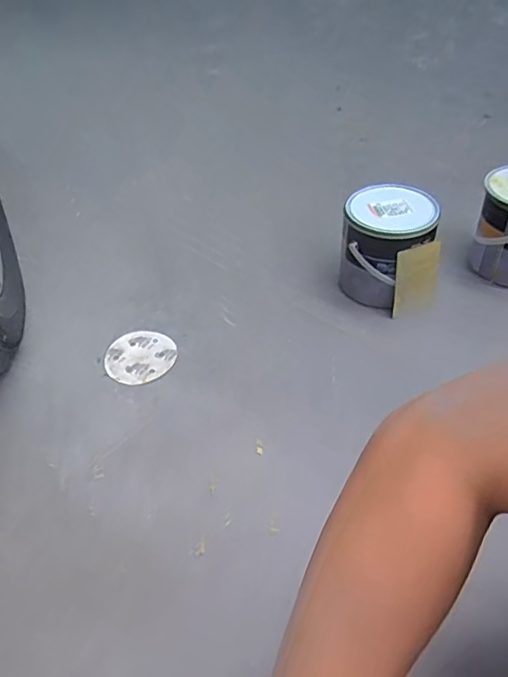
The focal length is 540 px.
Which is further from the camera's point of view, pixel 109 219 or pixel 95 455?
pixel 109 219

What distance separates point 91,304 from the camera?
1079 millimetres

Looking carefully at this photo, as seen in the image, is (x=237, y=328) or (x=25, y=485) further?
(x=237, y=328)

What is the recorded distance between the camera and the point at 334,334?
986 mm

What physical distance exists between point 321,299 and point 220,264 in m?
0.250

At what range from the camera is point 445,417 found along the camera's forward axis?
0.310 m

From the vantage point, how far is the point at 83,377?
918 millimetres

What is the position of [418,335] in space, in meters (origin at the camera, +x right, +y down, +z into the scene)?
(0.300, -0.006, 0.989)

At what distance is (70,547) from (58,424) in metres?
0.193

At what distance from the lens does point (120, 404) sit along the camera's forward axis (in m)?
0.871

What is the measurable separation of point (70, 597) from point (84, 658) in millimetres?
74

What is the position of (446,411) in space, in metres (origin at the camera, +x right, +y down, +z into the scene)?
(0.110, 0.042, 0.312)

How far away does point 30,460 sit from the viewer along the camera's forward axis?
30.84 inches

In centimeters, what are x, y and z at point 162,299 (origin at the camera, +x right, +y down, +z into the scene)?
(-18.0, -7.6, 107.1)

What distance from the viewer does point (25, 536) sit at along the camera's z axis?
0.718 m

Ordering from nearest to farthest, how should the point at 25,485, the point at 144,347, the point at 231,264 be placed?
the point at 25,485 < the point at 144,347 < the point at 231,264

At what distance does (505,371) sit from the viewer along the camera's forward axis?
304 millimetres

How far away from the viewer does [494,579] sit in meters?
0.626

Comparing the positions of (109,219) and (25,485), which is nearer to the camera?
(25,485)

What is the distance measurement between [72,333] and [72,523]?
15.02 inches

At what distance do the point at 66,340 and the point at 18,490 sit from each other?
315mm

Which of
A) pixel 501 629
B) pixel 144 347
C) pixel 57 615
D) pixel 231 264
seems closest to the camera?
pixel 501 629

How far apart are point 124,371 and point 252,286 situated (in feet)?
0.949
